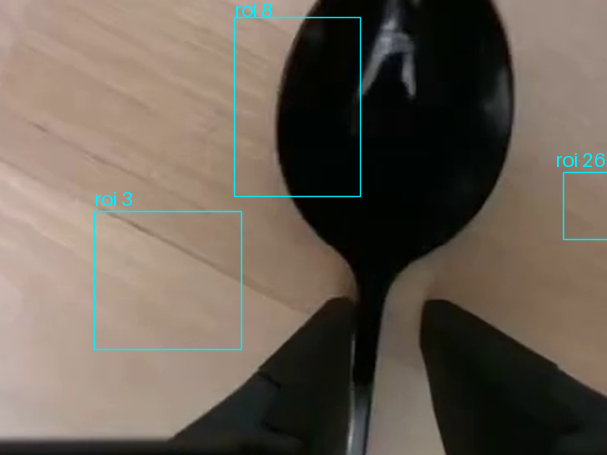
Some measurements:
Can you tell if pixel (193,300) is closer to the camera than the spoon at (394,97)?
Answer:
no
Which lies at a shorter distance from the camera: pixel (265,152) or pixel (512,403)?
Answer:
pixel (512,403)
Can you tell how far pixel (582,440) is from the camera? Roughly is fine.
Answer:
53 mm
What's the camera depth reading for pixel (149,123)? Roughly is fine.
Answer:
114 mm
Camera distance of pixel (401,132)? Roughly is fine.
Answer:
88 mm
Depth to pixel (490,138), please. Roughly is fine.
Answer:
89 mm
